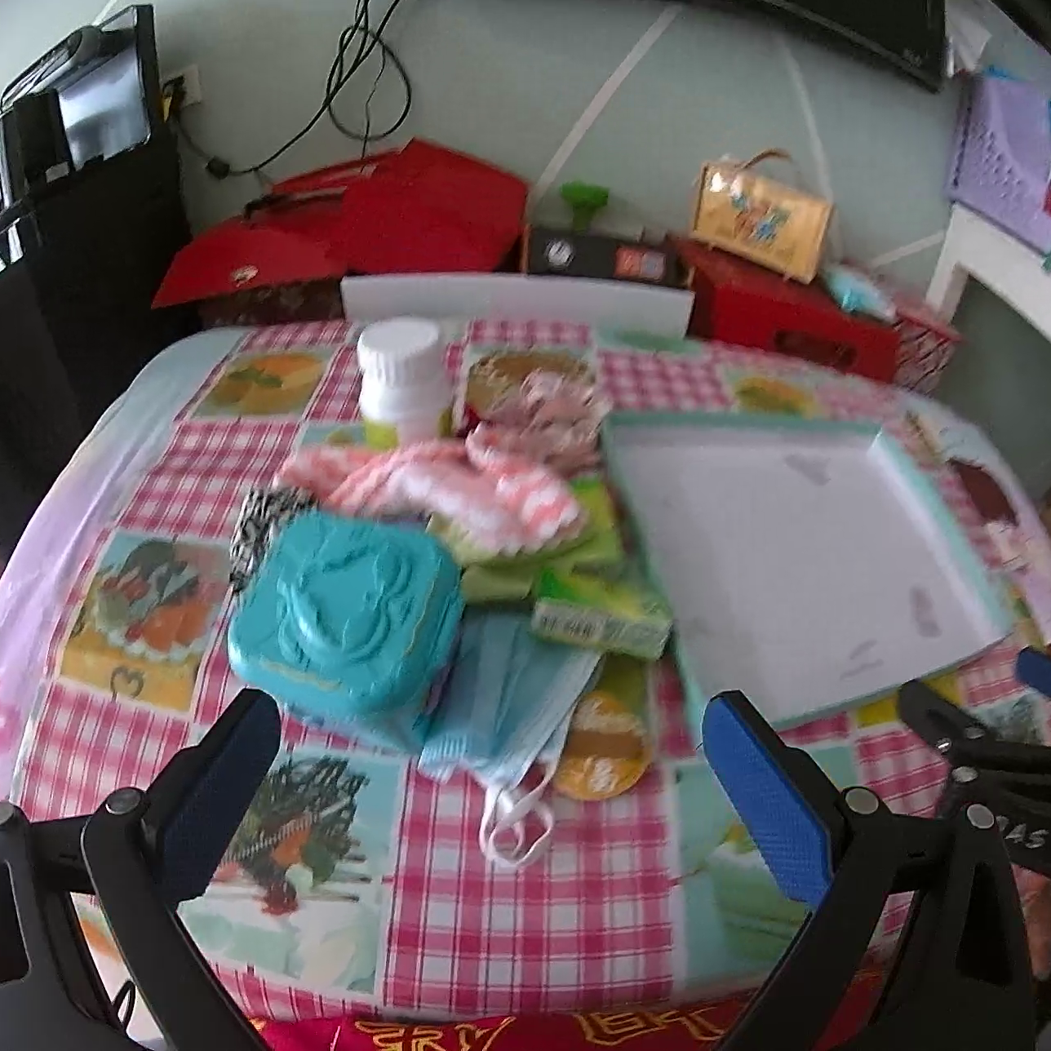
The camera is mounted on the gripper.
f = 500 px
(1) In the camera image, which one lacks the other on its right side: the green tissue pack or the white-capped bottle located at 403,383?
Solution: the green tissue pack
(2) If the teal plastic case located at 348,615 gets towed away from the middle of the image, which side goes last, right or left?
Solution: right
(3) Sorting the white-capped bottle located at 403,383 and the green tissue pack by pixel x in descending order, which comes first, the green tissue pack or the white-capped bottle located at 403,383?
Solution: the green tissue pack
